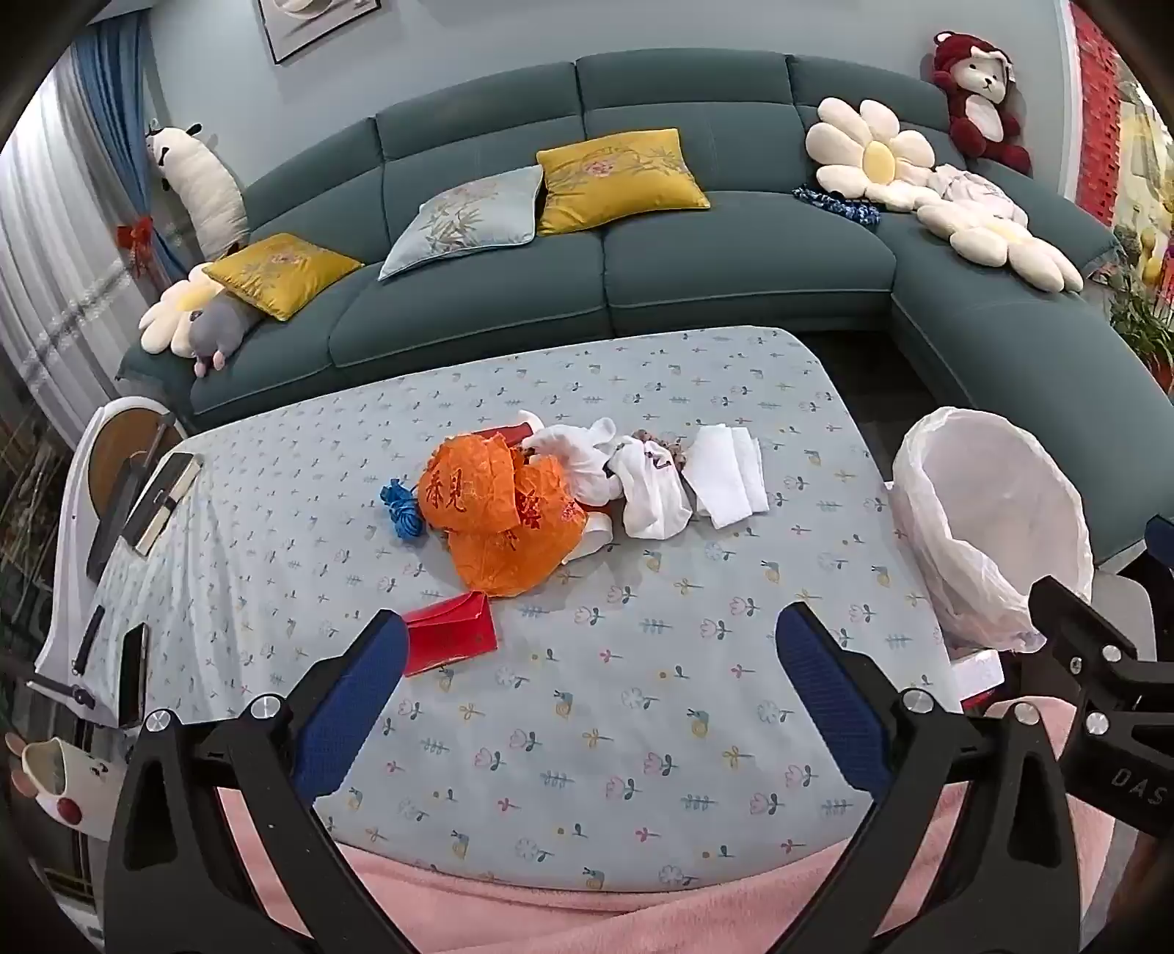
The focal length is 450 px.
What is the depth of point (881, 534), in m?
0.329
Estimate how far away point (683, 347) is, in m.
0.544
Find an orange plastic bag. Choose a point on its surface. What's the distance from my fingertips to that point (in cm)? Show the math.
Where the fingertips would meet: pixel (588, 594), depth ≈ 13.1 cm
Orange plastic bag: pixel (467, 485), depth ≈ 34.5 cm
Forward = object depth - fingertip depth = 34.5 - 13.1 = 21.4 cm
Right of the fingertips ≈ -9.5 cm
Down from the fingertips ≈ -2.8 cm
Total distance = √(forward² + right² + down²) = √(21.4² + (-9.5)² + (-2.8)²) = 23.6 cm
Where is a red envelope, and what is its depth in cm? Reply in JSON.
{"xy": [450, 630], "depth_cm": 33.0}
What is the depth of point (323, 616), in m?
0.373
